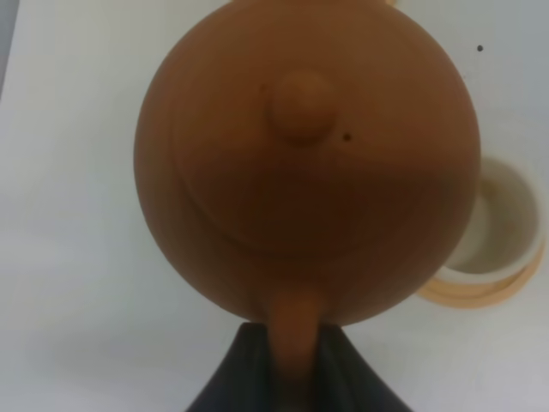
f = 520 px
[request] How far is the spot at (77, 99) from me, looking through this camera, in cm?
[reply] about 27.1 centimetres
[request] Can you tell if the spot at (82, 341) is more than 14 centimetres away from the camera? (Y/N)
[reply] Y
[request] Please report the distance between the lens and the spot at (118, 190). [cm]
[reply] about 26.7 centimetres
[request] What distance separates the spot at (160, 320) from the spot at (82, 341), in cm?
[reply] about 4.4 centimetres
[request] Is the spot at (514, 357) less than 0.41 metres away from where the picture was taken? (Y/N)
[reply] Y
